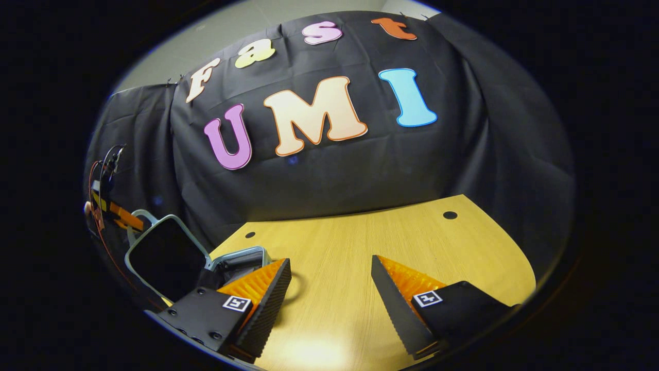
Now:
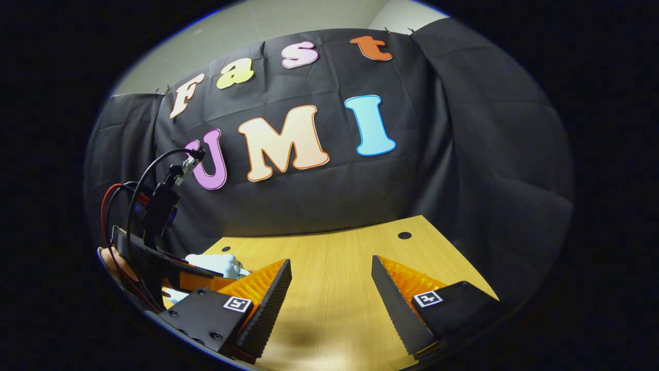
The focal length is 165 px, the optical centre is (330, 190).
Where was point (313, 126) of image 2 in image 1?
[348, 96]
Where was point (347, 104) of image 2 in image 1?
[381, 75]
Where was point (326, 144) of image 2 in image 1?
[363, 114]
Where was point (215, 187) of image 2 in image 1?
[239, 166]
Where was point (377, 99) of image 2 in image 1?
[411, 72]
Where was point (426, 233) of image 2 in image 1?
[471, 213]
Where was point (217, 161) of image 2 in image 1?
[240, 137]
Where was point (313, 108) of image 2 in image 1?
[345, 79]
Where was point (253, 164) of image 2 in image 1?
[281, 137]
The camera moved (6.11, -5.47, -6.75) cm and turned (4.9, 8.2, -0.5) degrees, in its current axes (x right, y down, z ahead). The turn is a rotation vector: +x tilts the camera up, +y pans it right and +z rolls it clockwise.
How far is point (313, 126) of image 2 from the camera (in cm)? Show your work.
Match in image 1: (348, 96)
Lens distortion: too large to triangulate
Estimated depth ≈ 63.1 cm
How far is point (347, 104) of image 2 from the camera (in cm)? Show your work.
Match in image 1: (381, 75)
Lens distortion: too large to triangulate
Estimated depth ≈ 60.5 cm
